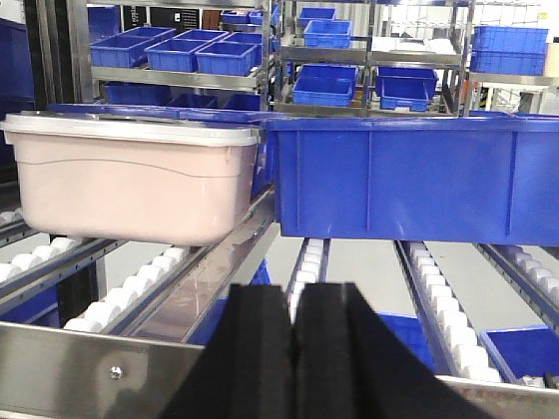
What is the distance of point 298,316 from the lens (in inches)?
4.06

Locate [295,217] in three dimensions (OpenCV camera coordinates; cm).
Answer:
(2.4, 1.2, 71.4)

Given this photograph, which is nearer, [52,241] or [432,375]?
[432,375]

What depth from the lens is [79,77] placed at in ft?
3.077

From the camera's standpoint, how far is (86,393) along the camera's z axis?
356mm

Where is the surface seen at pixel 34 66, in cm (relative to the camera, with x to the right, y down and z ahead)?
(-45.1, -26.5, 91.3)

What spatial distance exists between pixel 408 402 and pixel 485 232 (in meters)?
0.658

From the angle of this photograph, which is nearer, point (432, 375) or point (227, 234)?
point (432, 375)

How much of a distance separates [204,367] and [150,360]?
0.274m

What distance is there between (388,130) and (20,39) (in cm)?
83.8

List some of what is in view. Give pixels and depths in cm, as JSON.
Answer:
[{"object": "big blue bin", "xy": [432, 178], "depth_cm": 66.6}, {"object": "white bin", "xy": [134, 178], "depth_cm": 59.9}]

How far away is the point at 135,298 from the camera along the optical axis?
19.47 inches

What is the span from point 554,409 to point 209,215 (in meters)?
0.409

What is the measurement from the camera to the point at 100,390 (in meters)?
0.353

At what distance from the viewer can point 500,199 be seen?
2.167ft

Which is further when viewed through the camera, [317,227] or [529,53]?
[529,53]

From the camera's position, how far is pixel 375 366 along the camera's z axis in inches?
3.36

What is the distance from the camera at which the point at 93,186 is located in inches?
24.01
